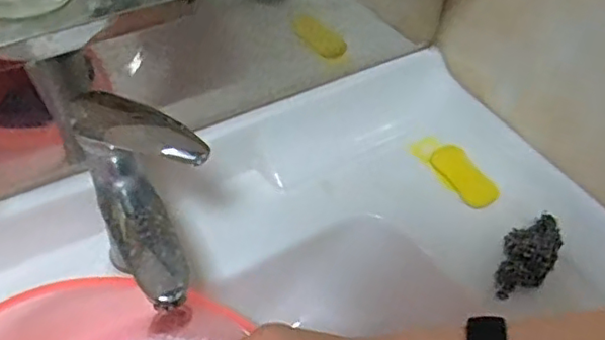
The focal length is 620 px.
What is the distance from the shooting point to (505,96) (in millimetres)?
675

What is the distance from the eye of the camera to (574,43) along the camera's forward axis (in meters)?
0.584

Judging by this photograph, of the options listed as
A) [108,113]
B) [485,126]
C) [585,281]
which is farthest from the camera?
[485,126]

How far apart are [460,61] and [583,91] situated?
0.164 m

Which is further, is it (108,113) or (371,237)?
(371,237)

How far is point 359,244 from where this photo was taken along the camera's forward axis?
633 millimetres

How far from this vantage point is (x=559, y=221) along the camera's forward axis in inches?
23.95

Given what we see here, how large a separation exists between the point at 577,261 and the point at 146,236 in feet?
1.304

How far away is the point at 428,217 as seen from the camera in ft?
2.096

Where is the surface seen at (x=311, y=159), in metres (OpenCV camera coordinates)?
(0.009, -0.011, 0.648)

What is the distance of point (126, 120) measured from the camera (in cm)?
43.7

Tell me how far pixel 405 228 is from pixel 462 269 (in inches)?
2.78

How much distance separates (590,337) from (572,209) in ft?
0.953

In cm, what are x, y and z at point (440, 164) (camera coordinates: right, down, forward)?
(15.1, -0.6, 67.9)

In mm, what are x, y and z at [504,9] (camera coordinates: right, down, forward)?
(208, -165, 637)

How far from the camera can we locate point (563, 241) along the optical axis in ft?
1.945

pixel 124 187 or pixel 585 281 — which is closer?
pixel 124 187

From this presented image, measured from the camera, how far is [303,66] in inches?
24.99

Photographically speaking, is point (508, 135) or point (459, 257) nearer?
point (459, 257)

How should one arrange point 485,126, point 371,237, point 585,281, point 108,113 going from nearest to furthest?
point 108,113, point 585,281, point 371,237, point 485,126

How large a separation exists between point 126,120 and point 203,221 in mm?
212

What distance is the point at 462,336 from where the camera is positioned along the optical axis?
38.1cm

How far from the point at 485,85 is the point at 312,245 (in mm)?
268
